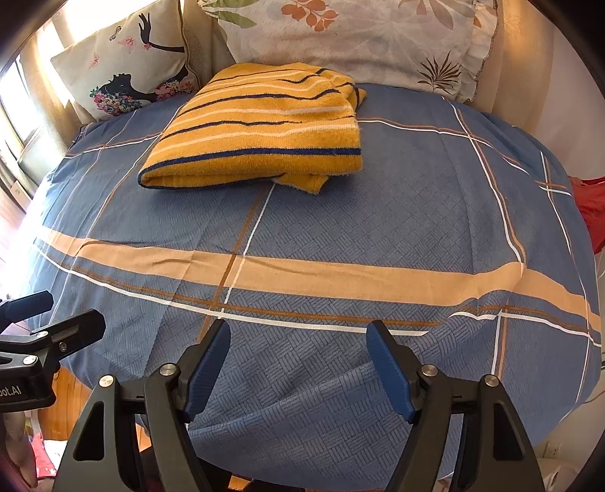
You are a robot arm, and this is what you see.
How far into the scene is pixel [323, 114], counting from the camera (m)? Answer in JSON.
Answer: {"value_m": 0.169}
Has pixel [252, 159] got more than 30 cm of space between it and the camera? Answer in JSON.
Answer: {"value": false}
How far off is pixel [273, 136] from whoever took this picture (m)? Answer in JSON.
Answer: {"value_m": 0.160}
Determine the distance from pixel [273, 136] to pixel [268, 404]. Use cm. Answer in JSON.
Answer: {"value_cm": 18.4}
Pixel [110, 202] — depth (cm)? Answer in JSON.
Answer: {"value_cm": 21.1}
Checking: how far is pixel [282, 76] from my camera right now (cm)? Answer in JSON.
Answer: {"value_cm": 20.2}
